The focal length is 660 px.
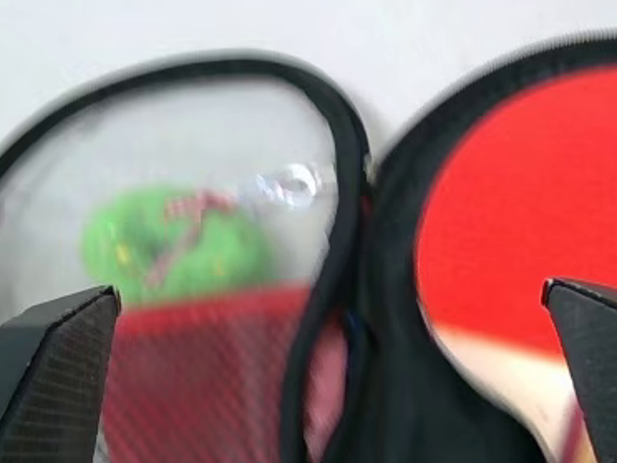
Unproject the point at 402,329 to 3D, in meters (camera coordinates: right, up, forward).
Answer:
(0.028, -0.030, 0.203)

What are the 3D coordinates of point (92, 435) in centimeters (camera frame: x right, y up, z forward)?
(-3.1, -2.9, 9.1)

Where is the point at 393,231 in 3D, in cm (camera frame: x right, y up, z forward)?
(2.9, 0.0, 22.7)

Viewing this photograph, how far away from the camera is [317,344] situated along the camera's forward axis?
0.203 m

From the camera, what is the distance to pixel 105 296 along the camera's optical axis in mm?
101

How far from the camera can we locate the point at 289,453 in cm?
18.5

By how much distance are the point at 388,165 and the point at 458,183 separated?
2.7 centimetres

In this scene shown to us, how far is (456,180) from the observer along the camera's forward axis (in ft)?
0.777

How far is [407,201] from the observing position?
0.235 m

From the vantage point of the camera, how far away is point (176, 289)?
0.746 feet

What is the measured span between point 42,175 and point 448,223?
7.46 inches

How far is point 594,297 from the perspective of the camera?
0.316ft

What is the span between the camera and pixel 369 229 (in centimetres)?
22.9

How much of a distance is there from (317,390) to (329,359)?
11 mm

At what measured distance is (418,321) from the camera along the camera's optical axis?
8.00 inches
